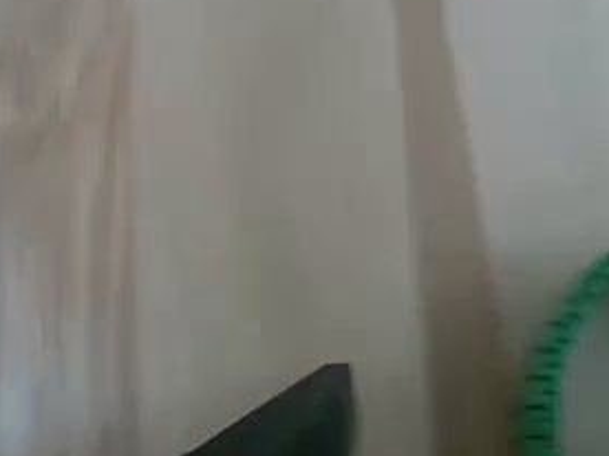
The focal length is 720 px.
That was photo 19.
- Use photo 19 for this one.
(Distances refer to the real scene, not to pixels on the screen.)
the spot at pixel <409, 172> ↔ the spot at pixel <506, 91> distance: 0.025 meters
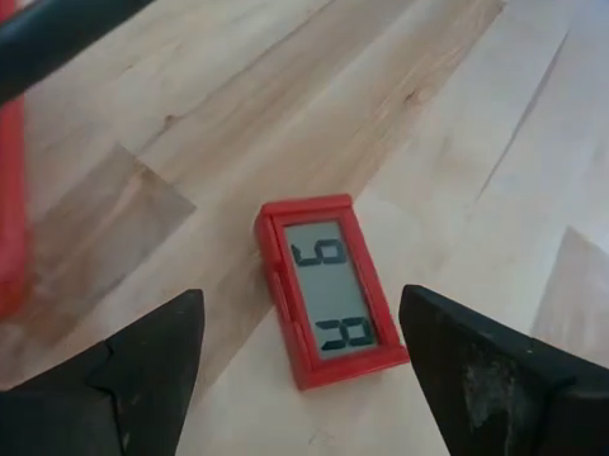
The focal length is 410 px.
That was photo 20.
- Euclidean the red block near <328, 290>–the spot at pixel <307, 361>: 0.025 meters
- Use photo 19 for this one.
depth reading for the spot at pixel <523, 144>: 0.125 meters
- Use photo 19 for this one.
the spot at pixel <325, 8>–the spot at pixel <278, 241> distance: 0.043 meters
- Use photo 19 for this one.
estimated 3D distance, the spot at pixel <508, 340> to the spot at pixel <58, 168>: 0.076 meters
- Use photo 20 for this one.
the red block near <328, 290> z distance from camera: 0.139 meters
